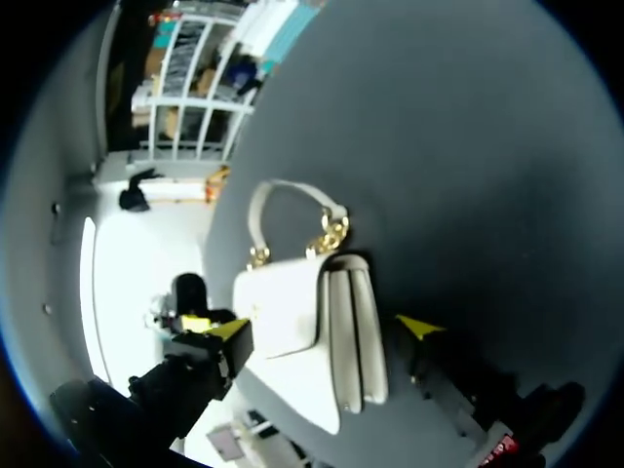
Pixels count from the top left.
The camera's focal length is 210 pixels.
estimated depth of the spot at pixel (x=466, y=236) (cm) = 9.3
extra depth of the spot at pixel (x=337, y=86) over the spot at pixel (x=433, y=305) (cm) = 4.9
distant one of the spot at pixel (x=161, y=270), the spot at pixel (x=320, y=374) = spot at pixel (x=161, y=270)
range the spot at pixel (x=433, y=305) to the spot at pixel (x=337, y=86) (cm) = 20.3
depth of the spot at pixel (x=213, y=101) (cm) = 198.6
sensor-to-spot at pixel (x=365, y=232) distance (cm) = 15.0
